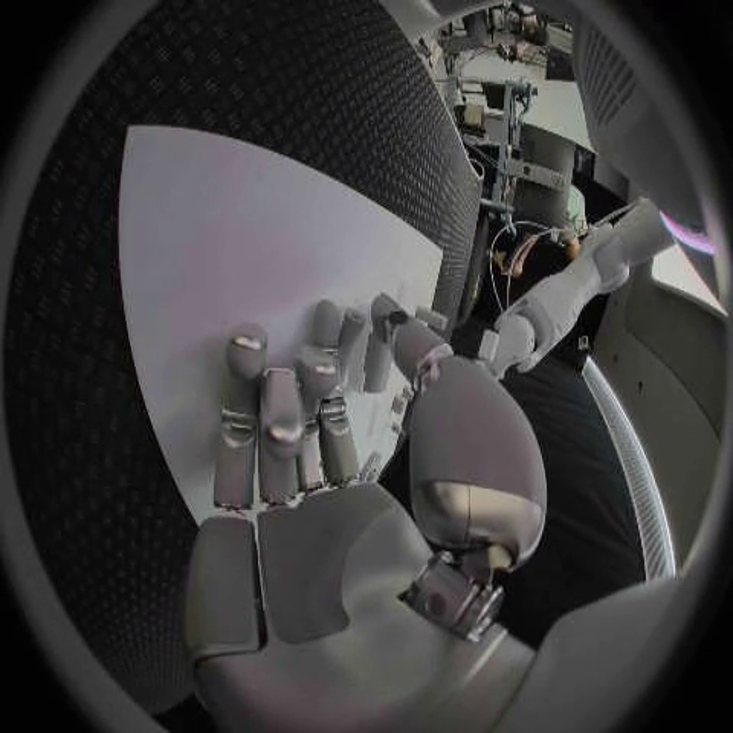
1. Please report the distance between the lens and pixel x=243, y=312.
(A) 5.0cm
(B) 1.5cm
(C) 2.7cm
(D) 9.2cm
(D) 9.2cm
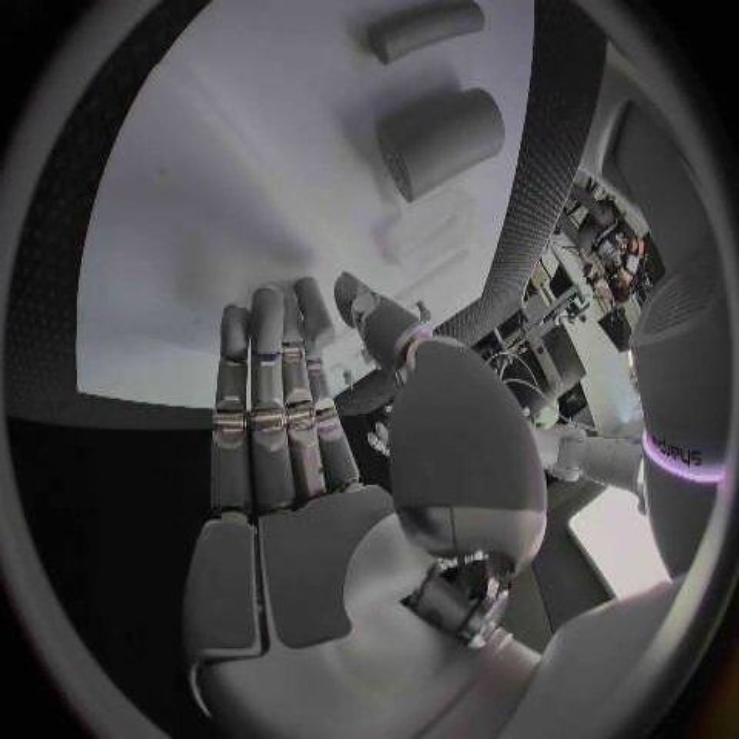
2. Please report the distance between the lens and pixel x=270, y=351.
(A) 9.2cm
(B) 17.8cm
(A) 9.2cm
